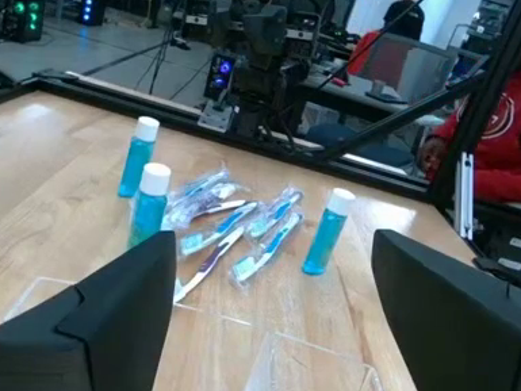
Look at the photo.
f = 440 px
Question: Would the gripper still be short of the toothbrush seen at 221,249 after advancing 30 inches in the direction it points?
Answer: No.

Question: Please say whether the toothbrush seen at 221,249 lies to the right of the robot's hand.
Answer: No.

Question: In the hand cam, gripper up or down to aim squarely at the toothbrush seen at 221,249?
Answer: Down.

